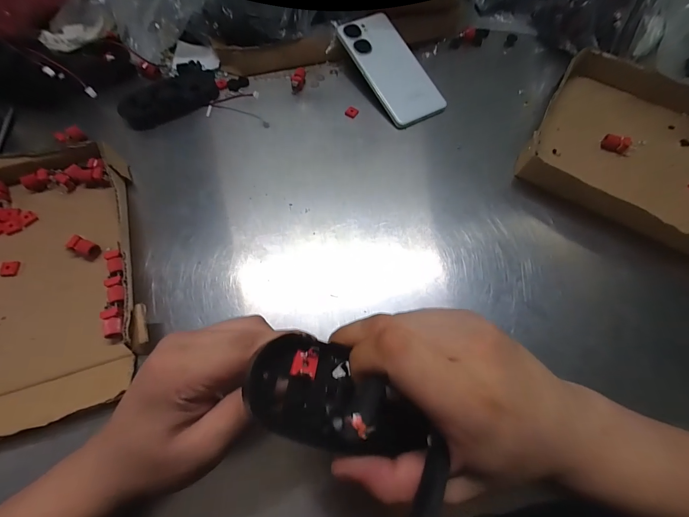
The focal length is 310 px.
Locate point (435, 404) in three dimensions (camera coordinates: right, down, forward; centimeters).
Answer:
(3.8, 6.1, 13.2)

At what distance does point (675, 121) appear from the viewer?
392 mm

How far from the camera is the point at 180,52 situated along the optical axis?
0.430 metres

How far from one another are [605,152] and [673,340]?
22.0 cm

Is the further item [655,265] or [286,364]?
[655,265]

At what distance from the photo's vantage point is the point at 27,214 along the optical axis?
0.321 metres

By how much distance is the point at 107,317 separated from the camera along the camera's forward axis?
0.265m

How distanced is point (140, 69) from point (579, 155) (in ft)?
1.842

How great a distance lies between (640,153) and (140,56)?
63.2 cm

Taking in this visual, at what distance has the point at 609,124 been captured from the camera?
388mm

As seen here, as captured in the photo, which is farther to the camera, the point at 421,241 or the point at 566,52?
the point at 566,52

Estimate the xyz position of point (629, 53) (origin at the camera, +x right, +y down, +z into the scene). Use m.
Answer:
(0.381, -0.274, 0.414)

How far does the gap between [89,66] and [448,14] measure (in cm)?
48.1

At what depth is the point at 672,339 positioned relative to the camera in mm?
281

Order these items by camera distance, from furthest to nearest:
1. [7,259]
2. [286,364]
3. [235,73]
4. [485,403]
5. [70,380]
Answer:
[235,73] > [7,259] > [70,380] > [286,364] > [485,403]

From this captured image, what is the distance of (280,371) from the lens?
0.162 m

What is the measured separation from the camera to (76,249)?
0.926ft

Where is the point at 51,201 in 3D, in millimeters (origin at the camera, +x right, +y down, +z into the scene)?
(-305, -60, 328)

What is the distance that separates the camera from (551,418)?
0.155 meters

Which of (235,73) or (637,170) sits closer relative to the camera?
(637,170)

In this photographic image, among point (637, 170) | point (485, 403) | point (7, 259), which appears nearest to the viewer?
point (485, 403)

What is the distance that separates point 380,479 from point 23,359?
0.305 m

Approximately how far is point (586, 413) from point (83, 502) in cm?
27.0
